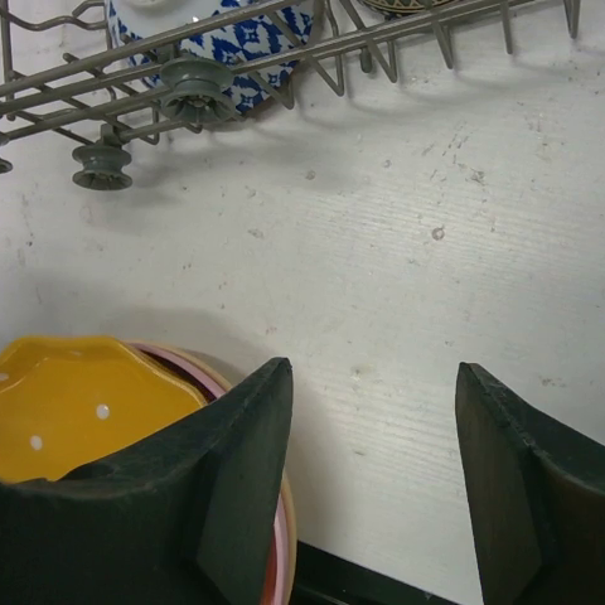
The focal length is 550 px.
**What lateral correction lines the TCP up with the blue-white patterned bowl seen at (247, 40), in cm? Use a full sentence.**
Lining my fingers up with the blue-white patterned bowl takes a sideways move of 6.2 cm to the left.

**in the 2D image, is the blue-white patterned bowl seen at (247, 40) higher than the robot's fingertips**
Yes.

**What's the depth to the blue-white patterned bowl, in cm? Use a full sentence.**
The photo places the blue-white patterned bowl at a depth of 26.5 cm.

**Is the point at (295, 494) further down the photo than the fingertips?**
Yes.

